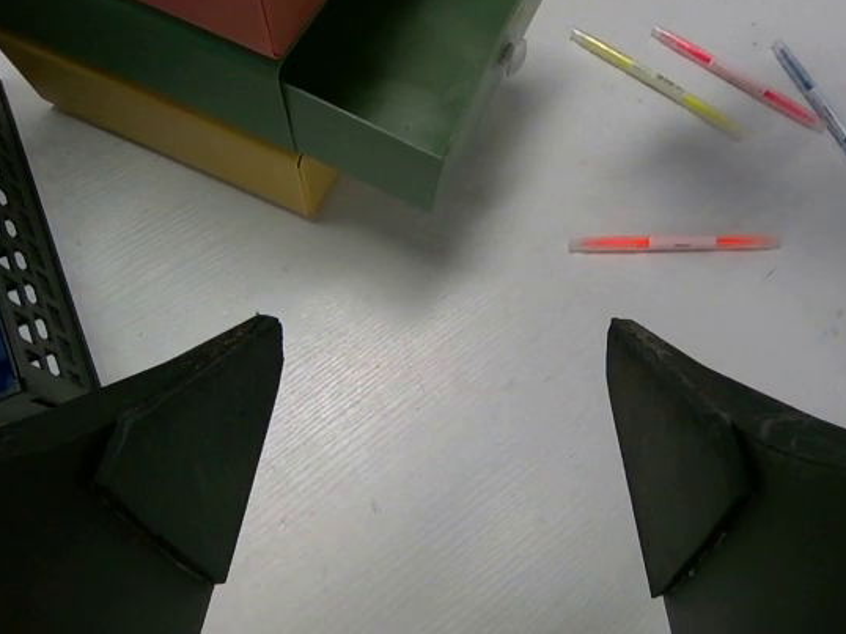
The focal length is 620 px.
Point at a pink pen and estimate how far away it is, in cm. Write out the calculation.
Location: (738, 77)
Edges: (653, 31), (816, 123)
Size in pixels = sqrt((816 - 653)^2 + (123 - 31)^2) = 187 px
Real size: about 14.7 cm
Depth = focal length * real size / size in pixels = 620 * 14.7 / 187 = 48.7 cm
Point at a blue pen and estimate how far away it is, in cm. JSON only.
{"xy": [829, 118], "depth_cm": 48.2}
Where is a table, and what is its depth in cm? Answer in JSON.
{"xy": [445, 510], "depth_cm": 34.1}
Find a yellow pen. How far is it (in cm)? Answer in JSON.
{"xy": [659, 85], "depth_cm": 47.3}
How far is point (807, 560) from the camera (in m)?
0.062
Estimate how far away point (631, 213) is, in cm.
43.1
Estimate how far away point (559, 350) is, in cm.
38.5
